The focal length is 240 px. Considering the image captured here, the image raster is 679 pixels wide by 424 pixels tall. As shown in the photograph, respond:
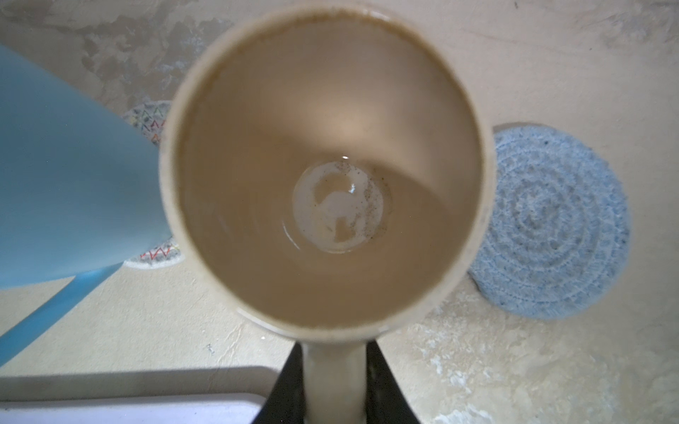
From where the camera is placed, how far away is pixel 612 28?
0.538 ft

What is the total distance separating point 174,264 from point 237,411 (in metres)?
0.093

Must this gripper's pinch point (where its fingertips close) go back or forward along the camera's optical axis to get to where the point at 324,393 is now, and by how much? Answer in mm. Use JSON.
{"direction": "back", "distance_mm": 33}

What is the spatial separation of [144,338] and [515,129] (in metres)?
0.267

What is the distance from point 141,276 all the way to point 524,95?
0.916 feet

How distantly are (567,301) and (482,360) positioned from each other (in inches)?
2.28

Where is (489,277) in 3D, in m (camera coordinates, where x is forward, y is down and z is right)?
(0.141, 0.038, 0.091)

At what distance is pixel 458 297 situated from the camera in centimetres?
14.7

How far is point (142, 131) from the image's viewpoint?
16.4 cm

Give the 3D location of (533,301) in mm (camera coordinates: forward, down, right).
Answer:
(139, 50, 115)

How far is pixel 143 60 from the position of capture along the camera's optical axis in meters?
0.178

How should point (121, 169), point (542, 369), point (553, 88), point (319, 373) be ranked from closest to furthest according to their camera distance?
point (319, 373) < point (121, 169) < point (542, 369) < point (553, 88)

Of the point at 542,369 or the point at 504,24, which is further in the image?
the point at 504,24

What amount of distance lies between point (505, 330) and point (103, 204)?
211mm

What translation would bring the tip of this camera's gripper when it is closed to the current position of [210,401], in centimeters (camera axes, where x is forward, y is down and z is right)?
(4.6, 5.6, -7.2)

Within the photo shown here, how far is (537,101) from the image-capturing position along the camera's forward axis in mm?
160

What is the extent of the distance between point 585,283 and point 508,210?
57mm

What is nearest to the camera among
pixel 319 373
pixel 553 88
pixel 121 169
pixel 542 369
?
pixel 319 373

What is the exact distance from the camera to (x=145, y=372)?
0.150 metres

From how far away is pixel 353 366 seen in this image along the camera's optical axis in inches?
2.47

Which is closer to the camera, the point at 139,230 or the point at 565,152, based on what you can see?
the point at 139,230

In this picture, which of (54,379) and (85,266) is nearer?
(85,266)

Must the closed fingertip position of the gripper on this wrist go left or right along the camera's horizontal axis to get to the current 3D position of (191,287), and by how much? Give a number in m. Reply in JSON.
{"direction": "left", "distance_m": 0.092}

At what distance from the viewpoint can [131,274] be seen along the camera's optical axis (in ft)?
0.518

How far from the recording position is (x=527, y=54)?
6.46 inches

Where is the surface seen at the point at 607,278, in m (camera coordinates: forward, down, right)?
(0.138, 0.038, 0.157)

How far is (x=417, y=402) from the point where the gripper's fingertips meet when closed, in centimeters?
8.8
